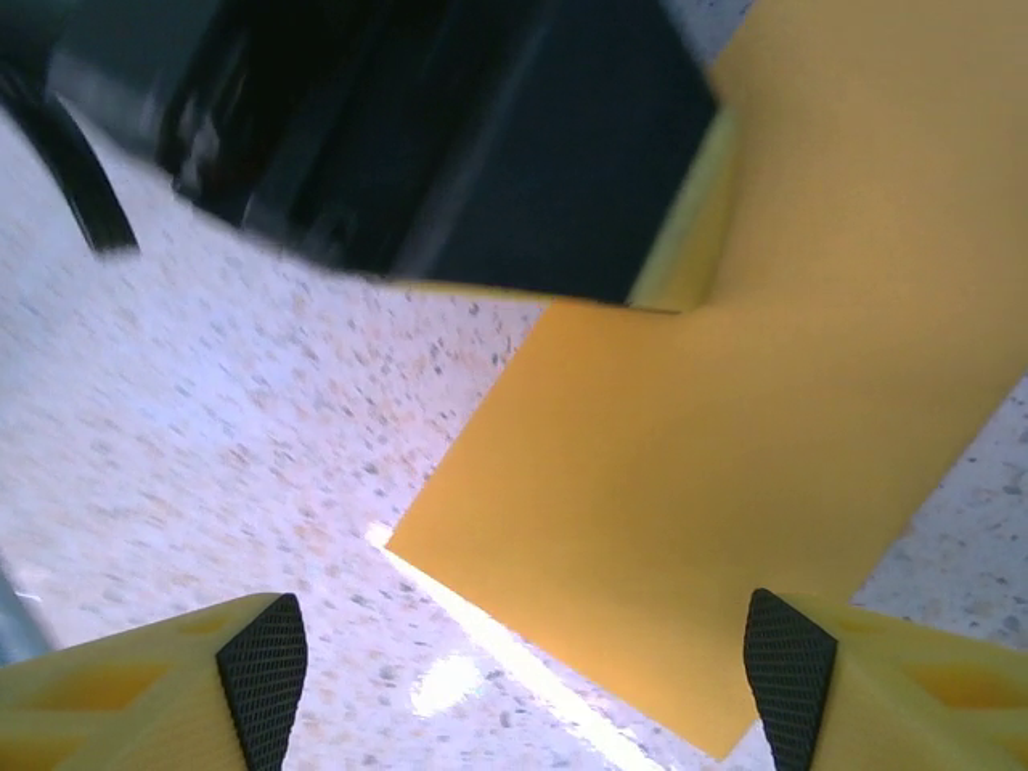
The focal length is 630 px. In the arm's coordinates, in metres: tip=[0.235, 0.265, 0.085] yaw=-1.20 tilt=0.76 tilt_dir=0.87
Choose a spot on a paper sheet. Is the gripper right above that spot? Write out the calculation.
Paper sheet: pixel (654, 466)
Spot straight below the gripper: (645, 577)
Gap right in the image ≈ 0.003 m
Gap up in the image ≈ 0.028 m
Image right, in the arm's axes = (cos(yaw), sin(yaw)) = (cos(-1.20), sin(-1.20)) = (0.362, -0.932)
Image up, in the arm's axes = (-sin(yaw), cos(yaw)) = (0.932, 0.362)
Move = gap right * image right + gap up * image up = 0.003 * (0.362, -0.932) + 0.028 * (0.932, 0.362) = (0.027, 0.007) m
Target = tip + move = (0.235, 0.265) + (0.027, 0.007) = (0.262, 0.272) m
Distance to move = sqrt(0.027^2 + 0.007^2) = 0.028 m
Lined up (within 0.02 m)? 0.028 >= 0.02, so no
